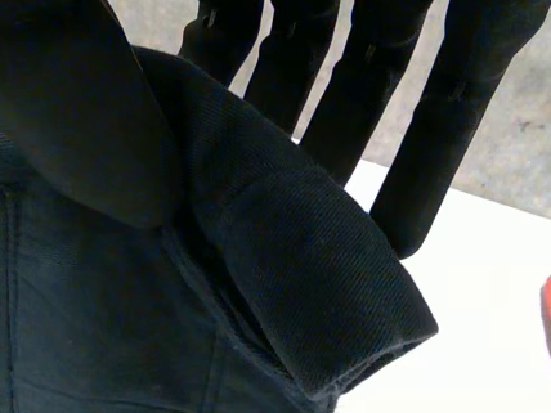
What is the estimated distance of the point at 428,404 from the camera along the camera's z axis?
0.315 m

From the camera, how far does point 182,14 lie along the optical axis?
2.380 ft

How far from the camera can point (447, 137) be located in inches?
5.04

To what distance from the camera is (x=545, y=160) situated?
68.1 cm

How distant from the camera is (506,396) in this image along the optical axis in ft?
1.111

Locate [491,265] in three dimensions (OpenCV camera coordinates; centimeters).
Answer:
(21.1, 5.9, 51.2)

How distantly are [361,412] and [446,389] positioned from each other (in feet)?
0.233

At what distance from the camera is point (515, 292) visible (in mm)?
473

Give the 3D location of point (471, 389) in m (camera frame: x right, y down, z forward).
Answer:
(0.130, 0.121, 0.337)

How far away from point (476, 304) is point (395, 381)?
14.6 centimetres

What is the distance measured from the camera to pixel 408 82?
0.685 metres

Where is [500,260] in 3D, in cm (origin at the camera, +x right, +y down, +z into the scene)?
(22.8, 5.6, 53.0)

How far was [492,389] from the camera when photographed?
1.122ft

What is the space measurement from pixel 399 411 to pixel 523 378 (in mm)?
112

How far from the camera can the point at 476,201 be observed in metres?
0.676
